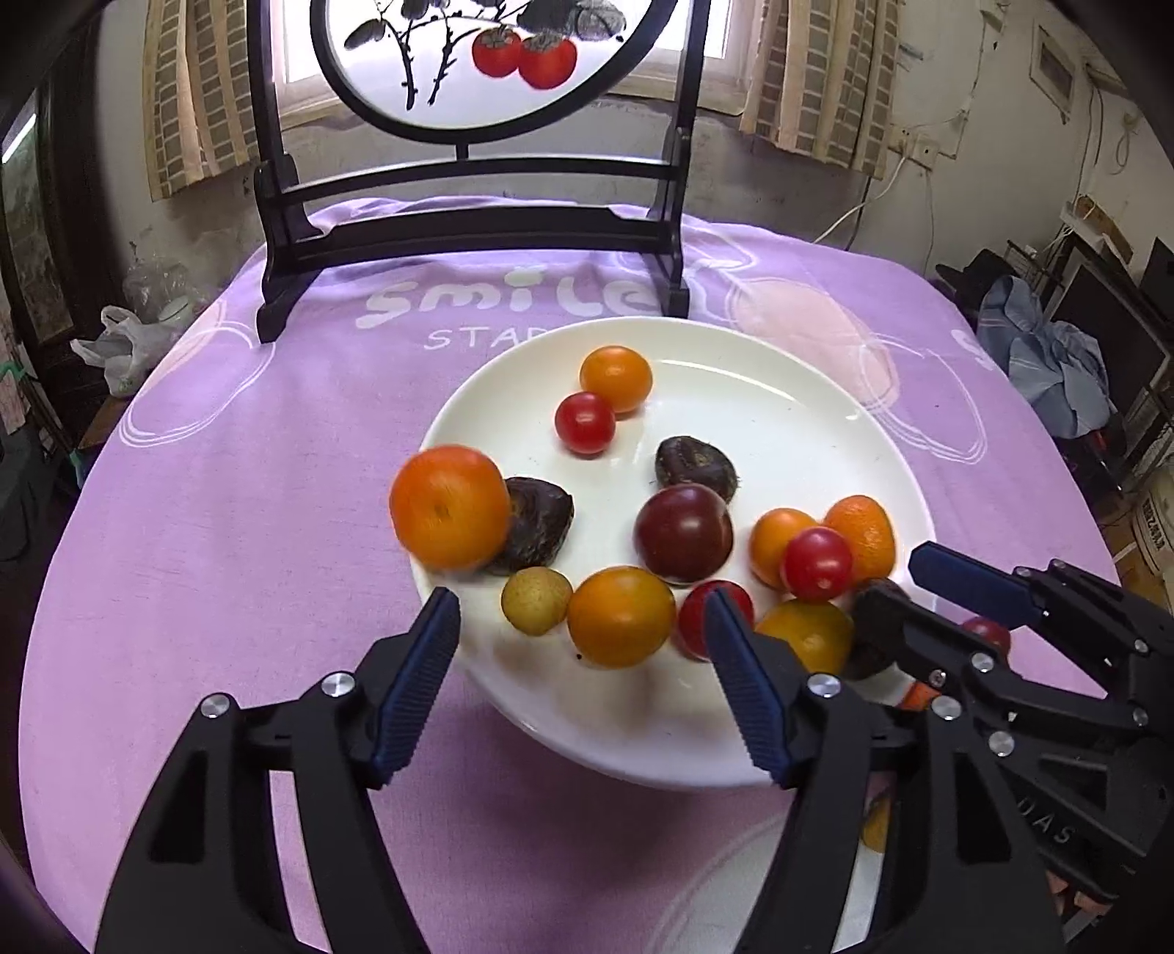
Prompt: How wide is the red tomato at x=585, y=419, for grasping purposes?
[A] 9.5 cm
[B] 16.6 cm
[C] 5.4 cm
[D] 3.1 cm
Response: D

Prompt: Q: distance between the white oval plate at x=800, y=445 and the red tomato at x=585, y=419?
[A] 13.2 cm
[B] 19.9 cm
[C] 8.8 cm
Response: A

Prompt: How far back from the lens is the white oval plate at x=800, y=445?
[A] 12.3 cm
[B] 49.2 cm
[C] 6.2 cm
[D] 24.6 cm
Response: D

